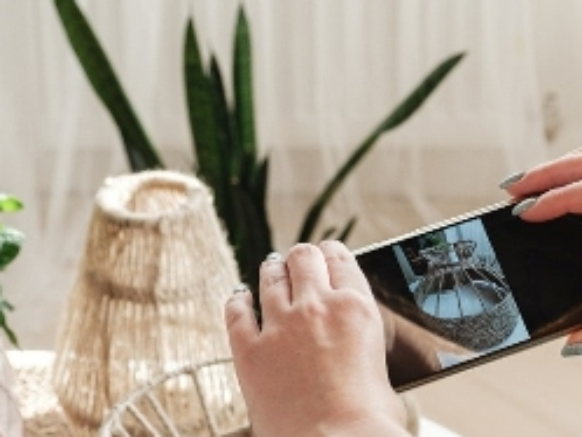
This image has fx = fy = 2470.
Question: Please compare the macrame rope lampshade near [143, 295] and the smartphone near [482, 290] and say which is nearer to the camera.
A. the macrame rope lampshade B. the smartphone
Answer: B

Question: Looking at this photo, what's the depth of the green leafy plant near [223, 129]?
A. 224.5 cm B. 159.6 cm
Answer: A

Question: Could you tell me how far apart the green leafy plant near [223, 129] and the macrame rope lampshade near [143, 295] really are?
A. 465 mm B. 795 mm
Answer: A

